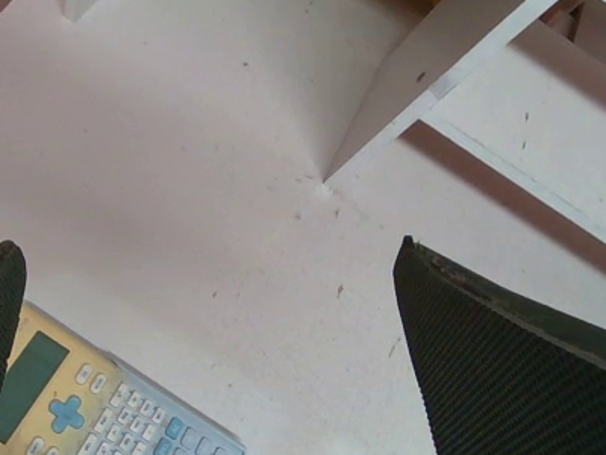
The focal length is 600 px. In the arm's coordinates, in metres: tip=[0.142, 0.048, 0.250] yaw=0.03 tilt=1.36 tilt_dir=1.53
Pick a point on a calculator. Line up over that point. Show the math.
Calculator: pixel (112, 448)
Spot straight below the gripper: (90, 384)
Offset right in the picture ≈ 0.016 m
Offset up in the picture ≈ -0.033 m
Picture right, in the arm's axes = (cos(yaw), sin(yaw)) = (cos(0.03), sin(0.03)) = (1.000, 0.030)
Picture up, in the arm's axes = (-sin(yaw), cos(yaw)) = (-0.030, 1.000)
Move = offset right × picture right + offset up × picture up = 0.016 × (1.000, 0.030) + (-0.033) × (-0.030, 1.000) = (0.017, -0.033) m
New position = tip + move = (0.142, 0.048) + (0.017, -0.033) = (0.159, 0.015) m
Length of the move = √(0.017² + (-0.033)²) = 0.037 m
Already lined up (within 0.02 m)? 0.037 ≥ 0.02, so no
